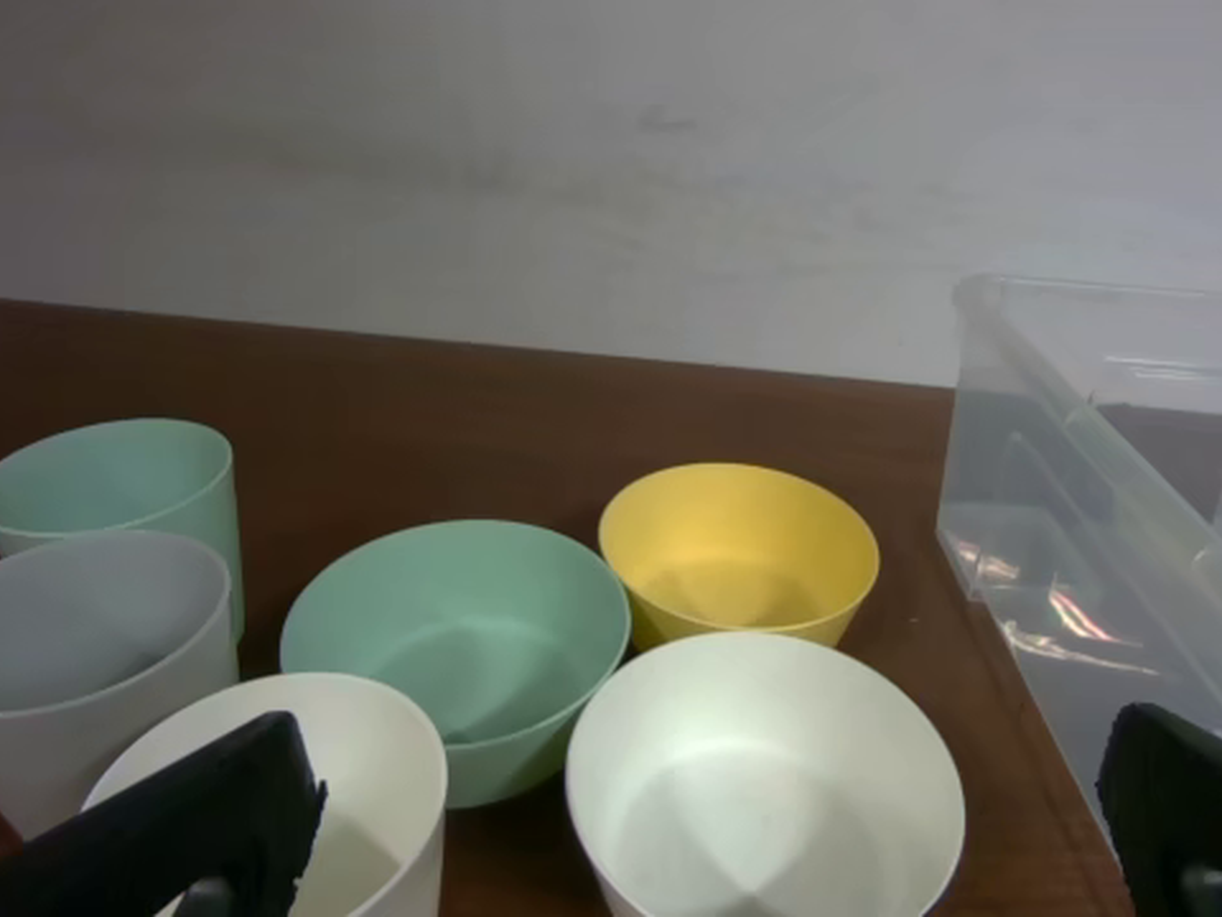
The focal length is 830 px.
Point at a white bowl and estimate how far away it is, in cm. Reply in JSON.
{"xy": [770, 793], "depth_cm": 28.9}
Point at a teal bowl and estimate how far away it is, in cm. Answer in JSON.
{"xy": [469, 612], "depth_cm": 34.8}
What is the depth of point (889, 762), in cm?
27.2
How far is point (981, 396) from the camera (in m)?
0.37
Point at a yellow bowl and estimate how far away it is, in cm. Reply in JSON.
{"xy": [742, 551], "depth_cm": 40.9}
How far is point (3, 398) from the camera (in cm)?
49.1
